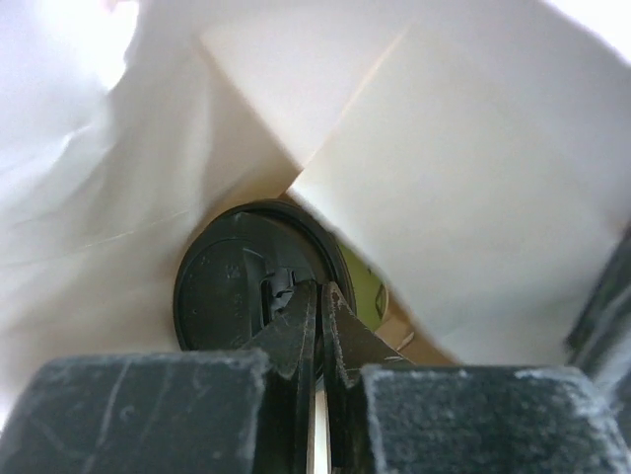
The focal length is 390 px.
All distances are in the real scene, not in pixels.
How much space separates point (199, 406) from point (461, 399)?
2.1cm

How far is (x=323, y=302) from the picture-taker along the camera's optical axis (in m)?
0.118

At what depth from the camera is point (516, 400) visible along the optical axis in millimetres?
31

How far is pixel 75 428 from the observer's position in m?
0.030

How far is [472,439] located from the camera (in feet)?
0.096

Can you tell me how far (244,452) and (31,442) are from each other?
1.6cm

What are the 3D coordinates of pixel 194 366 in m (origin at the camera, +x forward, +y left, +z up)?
(0.033, 0.011, -0.011)

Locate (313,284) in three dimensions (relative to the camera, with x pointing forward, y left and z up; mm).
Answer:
(137, 4, -15)

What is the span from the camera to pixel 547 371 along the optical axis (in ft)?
0.108

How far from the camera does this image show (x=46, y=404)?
3.1 cm

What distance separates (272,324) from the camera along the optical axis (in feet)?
0.322

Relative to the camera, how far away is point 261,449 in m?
0.036

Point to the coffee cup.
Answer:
(222,291)

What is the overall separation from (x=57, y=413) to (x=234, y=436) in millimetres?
14
